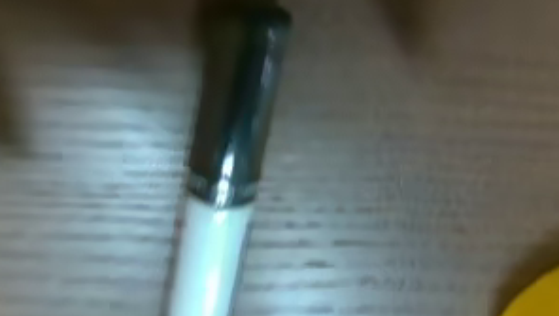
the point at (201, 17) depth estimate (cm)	11.9
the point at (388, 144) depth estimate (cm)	13.8
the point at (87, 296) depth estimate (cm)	14.2
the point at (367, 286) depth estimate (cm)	15.3
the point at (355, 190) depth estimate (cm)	14.1
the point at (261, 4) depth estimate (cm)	11.9
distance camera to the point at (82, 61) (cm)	11.9
